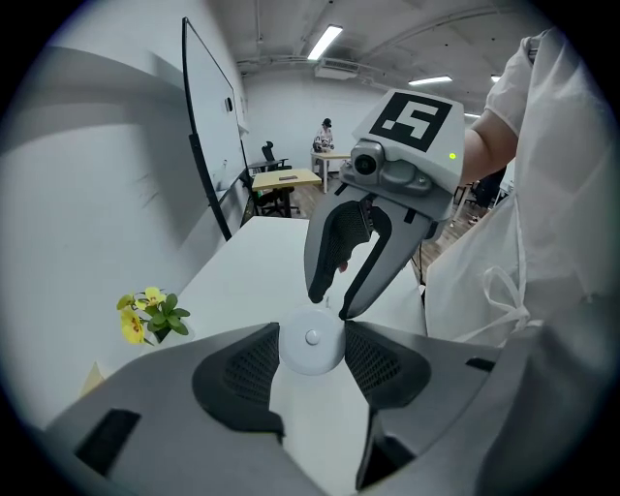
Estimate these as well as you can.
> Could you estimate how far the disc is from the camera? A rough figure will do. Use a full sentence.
The distance from the camera to the disc is 9 cm.
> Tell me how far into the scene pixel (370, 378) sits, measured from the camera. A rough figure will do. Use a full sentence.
In this image, the depth of pixel (370, 378) is roughly 6 cm.
